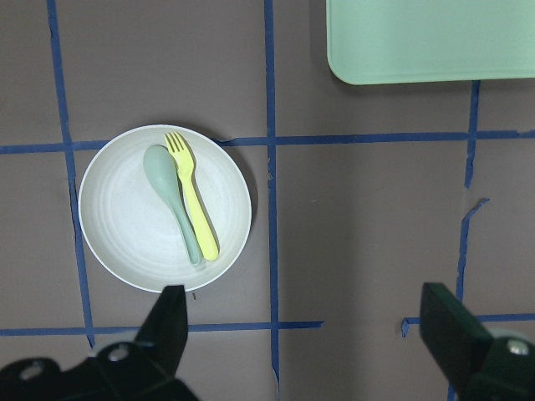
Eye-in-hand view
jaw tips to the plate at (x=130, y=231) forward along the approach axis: 0.30 m
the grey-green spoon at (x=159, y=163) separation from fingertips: 0.33 m
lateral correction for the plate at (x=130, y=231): Left
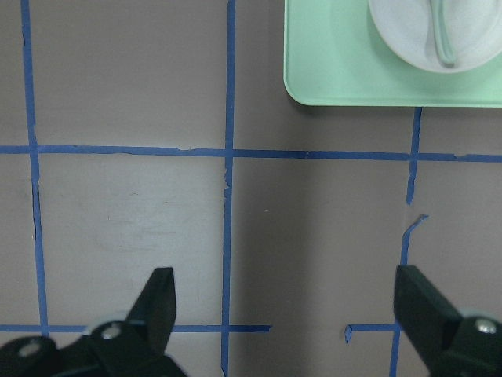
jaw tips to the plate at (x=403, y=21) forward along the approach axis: 0.32 m
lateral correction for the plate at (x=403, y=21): Right
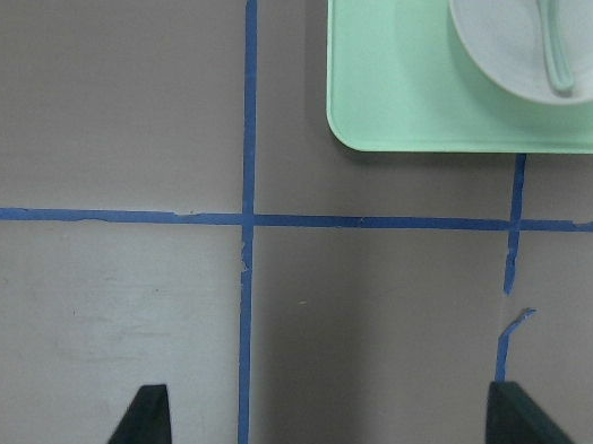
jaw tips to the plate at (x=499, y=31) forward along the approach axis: 0.32 m
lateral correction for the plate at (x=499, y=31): Right
